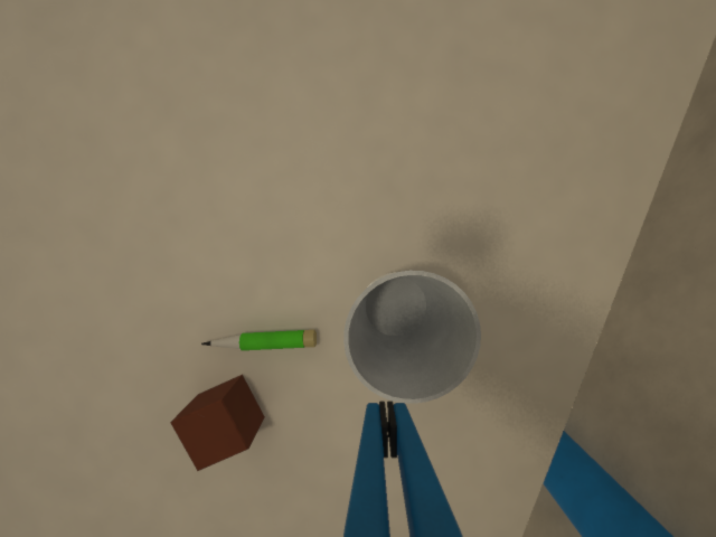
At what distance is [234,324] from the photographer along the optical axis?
0.989 ft

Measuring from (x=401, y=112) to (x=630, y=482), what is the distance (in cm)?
55.0

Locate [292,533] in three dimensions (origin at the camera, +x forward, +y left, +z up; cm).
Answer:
(32.6, 6.7, -27.0)

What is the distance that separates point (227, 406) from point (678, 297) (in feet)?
1.867

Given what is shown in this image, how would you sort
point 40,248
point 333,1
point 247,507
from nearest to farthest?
point 333,1 → point 40,248 → point 247,507

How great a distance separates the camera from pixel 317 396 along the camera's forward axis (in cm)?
31.0

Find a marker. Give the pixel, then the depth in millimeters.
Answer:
[267, 340], 287 millimeters

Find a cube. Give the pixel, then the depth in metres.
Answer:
(218, 423), 0.262 metres

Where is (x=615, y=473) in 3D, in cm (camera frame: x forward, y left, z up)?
(44.6, -36.0, -28.6)

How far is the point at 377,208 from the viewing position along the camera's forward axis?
28.9 centimetres

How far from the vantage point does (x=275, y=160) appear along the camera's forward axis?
0.285m

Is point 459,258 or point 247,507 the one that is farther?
point 247,507

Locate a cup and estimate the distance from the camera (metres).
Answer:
(412, 337), 0.288 metres

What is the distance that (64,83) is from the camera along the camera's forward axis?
277mm

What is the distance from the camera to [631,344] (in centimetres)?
47.8

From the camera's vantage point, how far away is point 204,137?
0.926 feet

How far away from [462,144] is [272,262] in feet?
0.659

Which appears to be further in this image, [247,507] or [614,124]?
[247,507]

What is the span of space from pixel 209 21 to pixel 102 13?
91 millimetres

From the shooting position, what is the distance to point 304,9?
27.1cm
